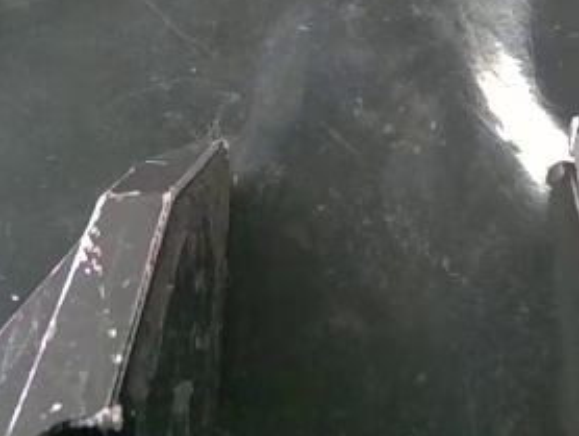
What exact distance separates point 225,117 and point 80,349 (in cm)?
5.2

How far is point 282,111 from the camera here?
0.108m

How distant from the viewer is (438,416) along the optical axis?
0.294 ft

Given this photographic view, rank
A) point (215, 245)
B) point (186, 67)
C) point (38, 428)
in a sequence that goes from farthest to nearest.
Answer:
point (186, 67) > point (215, 245) > point (38, 428)

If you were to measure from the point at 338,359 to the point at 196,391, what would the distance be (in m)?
0.021

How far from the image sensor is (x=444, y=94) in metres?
0.107

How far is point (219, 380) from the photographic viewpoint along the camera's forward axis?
0.297ft

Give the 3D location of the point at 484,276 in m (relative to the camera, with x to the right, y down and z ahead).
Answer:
(0.023, 0.007, 0.096)

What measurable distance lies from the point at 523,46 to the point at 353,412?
5.3 cm

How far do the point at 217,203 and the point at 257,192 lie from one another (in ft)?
0.039

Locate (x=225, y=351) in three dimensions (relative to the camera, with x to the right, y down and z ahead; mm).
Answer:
(-7, 15, 94)

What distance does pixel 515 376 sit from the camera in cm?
9.1

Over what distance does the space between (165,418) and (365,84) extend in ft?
0.186

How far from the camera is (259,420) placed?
9.1 centimetres

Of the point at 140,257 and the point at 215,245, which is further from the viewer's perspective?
the point at 215,245

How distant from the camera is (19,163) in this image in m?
0.107

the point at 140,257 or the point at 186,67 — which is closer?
the point at 140,257

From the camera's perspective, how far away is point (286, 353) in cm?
9.4

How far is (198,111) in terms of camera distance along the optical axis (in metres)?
0.109

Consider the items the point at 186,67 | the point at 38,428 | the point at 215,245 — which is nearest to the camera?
the point at 38,428

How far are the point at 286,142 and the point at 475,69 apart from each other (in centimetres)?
2.7

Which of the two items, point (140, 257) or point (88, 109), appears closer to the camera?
point (140, 257)

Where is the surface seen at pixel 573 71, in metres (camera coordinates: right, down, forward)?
(0.038, -0.019, 0.107)
